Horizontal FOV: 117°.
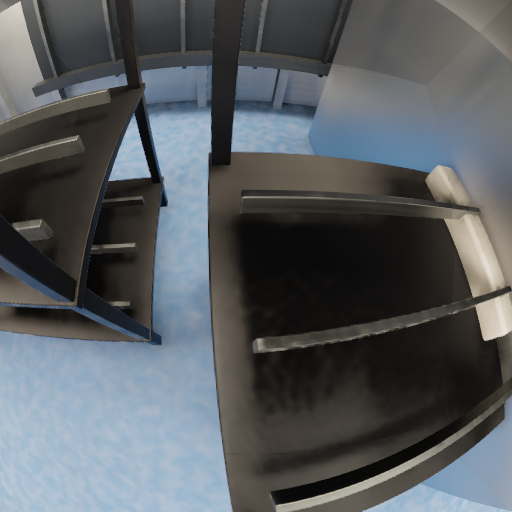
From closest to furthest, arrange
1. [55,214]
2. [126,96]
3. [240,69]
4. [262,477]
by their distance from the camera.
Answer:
[262,477]
[55,214]
[126,96]
[240,69]

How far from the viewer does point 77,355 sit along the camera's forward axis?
2.072 feet

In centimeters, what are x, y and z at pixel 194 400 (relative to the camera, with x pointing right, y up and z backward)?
(-18.0, -42.3, -63.9)

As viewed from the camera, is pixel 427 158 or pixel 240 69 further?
pixel 240 69

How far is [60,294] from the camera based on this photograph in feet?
0.736

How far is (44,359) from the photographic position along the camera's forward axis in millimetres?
597

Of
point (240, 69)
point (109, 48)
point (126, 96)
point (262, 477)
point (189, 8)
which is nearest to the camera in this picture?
point (262, 477)

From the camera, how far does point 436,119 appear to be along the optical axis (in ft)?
1.338

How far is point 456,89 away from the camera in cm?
32.4

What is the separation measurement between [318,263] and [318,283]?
0.027 m

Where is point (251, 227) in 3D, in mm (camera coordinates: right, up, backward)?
(-6, 37, -327)

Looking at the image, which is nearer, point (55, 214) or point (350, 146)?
point (55, 214)

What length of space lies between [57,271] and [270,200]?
25.8cm

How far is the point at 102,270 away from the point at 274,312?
58.1cm

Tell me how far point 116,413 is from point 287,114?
1.592 m

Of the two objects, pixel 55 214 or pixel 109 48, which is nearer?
pixel 55 214

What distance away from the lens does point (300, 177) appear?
37.9 centimetres

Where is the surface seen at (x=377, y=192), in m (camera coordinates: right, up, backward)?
(0.210, 0.110, -0.392)

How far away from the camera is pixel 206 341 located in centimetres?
72.2

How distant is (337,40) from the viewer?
83.6 centimetres

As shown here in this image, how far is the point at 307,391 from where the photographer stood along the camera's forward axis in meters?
0.246

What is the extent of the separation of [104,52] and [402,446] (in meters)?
1.565

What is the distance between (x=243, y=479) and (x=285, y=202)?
12.49 inches
